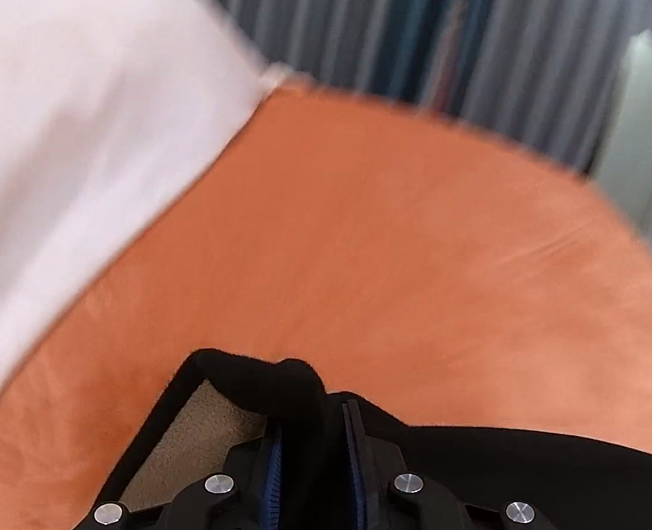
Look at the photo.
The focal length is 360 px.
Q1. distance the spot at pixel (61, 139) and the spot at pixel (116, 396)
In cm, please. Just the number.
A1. 24.7

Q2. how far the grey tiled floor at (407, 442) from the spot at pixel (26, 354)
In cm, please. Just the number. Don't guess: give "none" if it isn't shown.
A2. none

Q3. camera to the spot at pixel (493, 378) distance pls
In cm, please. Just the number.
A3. 28.2

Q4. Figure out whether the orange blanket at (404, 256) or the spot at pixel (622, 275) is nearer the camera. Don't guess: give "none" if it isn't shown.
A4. orange blanket at (404, 256)

